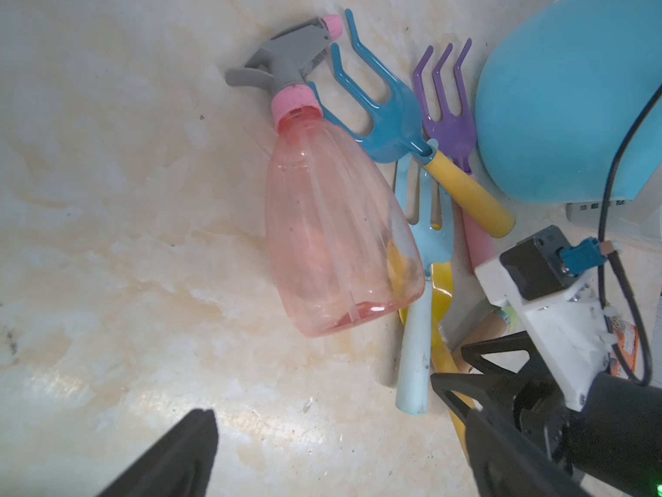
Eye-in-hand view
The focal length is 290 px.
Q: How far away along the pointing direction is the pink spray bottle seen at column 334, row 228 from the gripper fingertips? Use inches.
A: 2.7 inches
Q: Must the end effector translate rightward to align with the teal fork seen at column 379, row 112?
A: yes
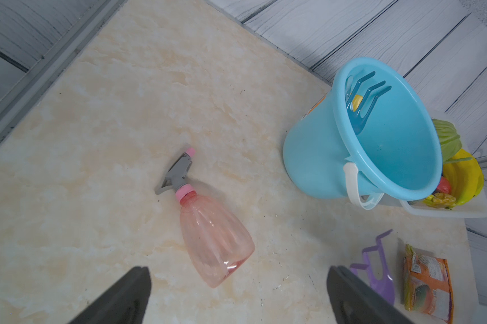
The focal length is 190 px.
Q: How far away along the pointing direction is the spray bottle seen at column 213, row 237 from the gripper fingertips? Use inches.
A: 4.7 inches
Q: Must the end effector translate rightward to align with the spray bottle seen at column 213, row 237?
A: no
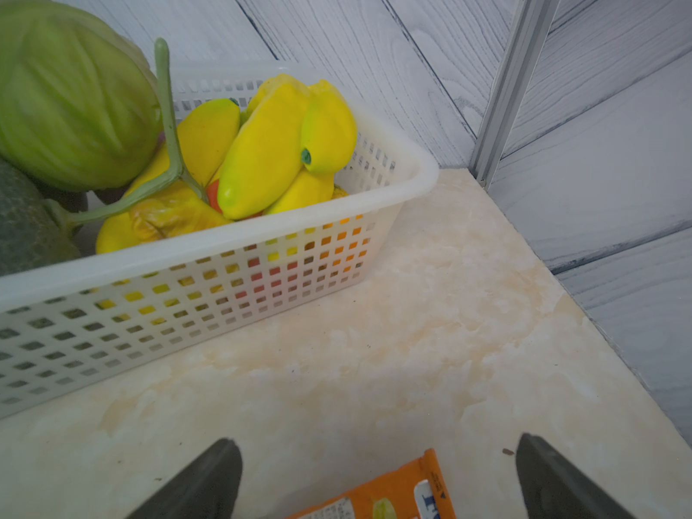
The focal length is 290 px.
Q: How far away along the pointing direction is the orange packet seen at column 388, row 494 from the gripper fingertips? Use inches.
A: 0.5 inches
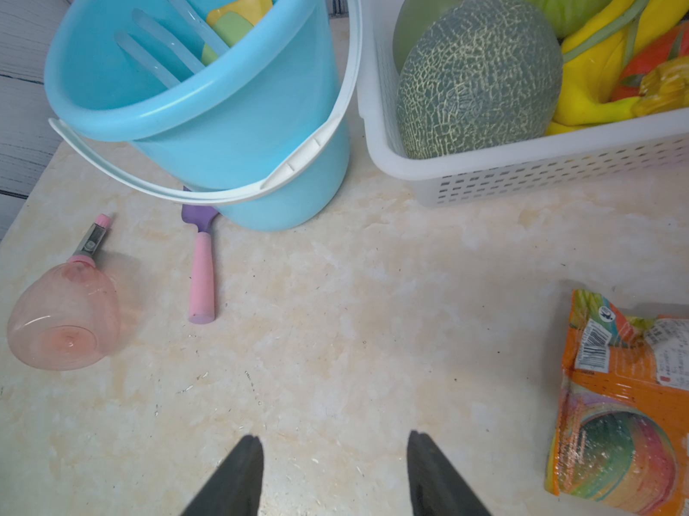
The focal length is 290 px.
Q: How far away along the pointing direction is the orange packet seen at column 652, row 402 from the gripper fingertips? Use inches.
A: 2.5 inches
